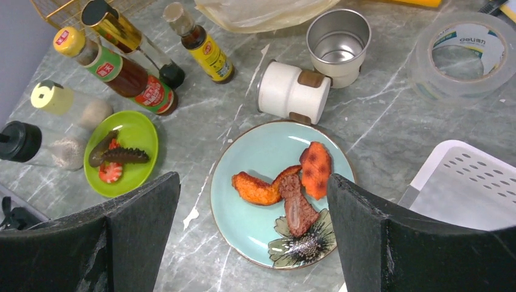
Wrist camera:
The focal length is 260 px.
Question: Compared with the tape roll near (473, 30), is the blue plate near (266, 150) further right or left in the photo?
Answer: left

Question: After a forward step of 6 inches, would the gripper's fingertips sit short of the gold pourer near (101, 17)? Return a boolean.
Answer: true

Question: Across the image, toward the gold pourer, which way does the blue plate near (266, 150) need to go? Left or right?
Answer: left

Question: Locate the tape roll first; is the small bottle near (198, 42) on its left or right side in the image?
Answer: left

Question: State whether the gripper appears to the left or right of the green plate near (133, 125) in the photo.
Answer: right

